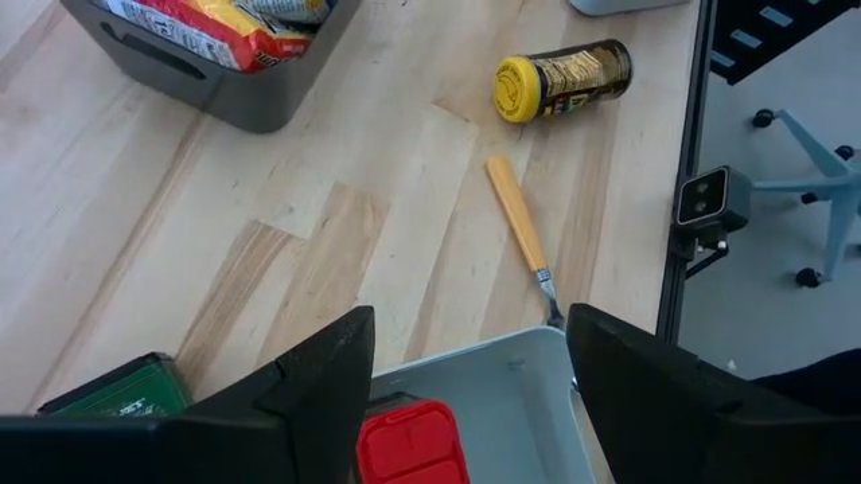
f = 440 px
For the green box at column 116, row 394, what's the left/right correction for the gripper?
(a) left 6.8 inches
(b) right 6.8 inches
a
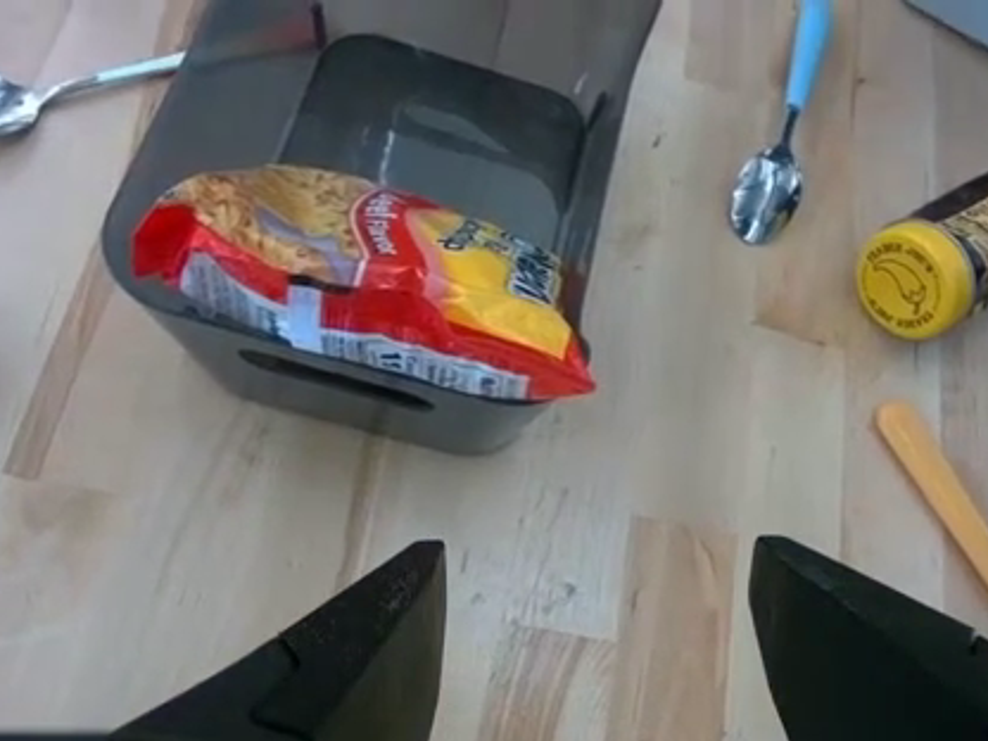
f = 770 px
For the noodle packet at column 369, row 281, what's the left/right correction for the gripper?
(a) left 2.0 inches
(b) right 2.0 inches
a
